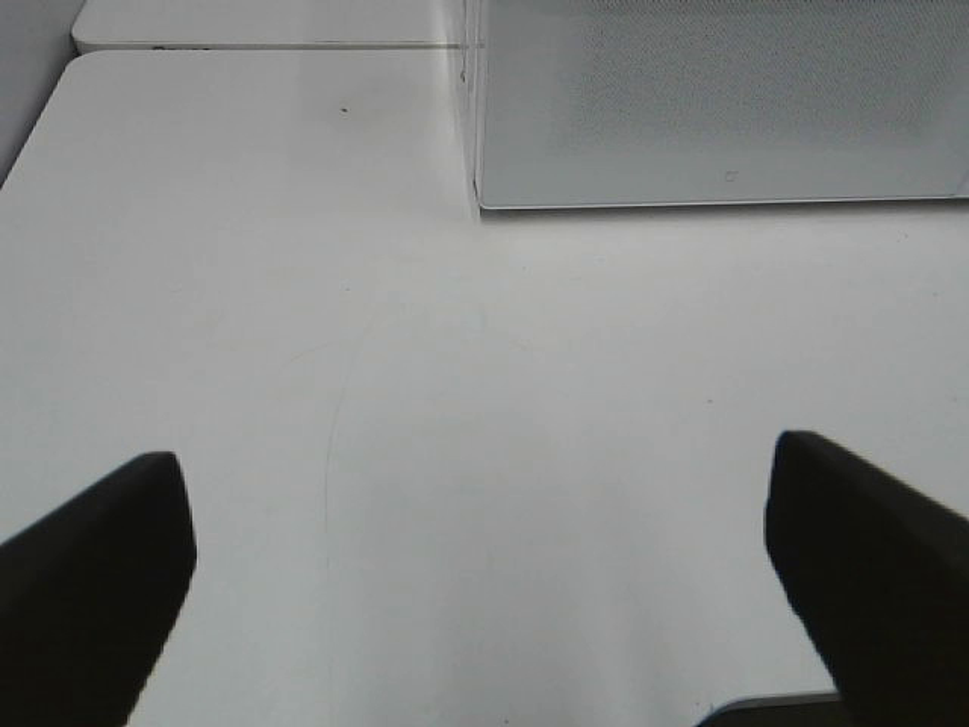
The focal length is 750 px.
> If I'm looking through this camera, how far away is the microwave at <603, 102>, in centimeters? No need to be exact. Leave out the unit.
47
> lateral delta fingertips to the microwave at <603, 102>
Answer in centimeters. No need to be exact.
right 8
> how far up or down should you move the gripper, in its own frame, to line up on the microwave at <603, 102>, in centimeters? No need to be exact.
up 4
